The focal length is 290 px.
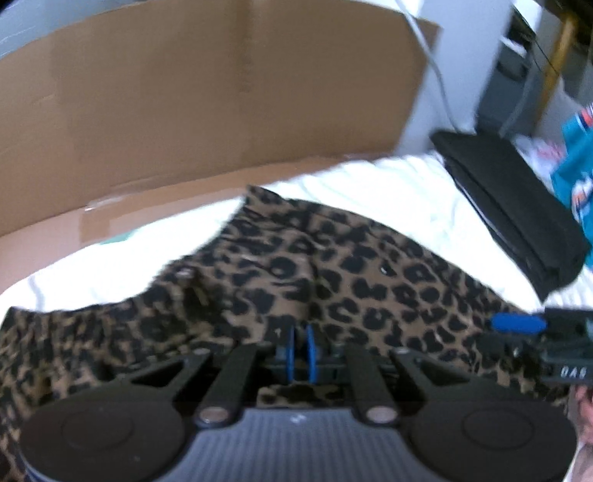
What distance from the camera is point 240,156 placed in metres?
0.333

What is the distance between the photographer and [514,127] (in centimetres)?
60.4

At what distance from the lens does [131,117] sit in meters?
0.244

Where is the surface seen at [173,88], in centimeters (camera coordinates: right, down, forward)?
(-12.5, -15.8, 24.2)

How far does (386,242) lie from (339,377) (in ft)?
0.550

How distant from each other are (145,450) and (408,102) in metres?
0.428

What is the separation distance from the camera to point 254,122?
30.5 centimetres

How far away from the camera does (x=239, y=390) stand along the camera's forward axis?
0.066 m

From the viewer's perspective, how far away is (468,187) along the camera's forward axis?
0.324 metres

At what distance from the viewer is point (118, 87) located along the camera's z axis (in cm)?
21.5

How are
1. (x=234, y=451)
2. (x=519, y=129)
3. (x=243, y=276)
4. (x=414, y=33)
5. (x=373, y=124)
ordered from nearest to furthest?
1. (x=234, y=451)
2. (x=243, y=276)
3. (x=414, y=33)
4. (x=373, y=124)
5. (x=519, y=129)

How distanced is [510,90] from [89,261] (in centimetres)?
95.5

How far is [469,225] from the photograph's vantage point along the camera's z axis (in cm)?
29.2

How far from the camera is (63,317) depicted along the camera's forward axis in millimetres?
148

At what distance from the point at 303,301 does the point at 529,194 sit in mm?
387

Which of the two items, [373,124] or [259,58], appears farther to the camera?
[373,124]

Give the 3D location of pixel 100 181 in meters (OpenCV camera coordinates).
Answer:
(-0.234, -0.076, 0.276)

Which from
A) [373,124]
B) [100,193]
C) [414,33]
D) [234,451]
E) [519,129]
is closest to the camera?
[234,451]

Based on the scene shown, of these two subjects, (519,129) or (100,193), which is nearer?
(100,193)

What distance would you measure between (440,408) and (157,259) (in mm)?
233

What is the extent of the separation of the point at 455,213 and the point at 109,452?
36.0 centimetres

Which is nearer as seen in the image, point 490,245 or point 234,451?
point 234,451

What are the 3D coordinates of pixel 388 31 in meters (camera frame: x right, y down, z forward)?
(0.103, -0.242, 0.246)
